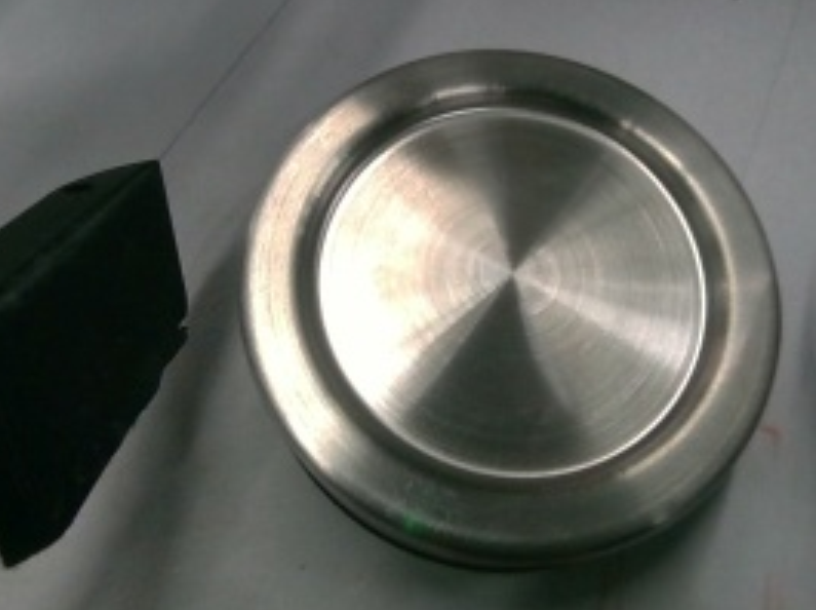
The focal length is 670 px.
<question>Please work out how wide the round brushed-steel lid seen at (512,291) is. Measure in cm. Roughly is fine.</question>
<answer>approx. 7 cm</answer>
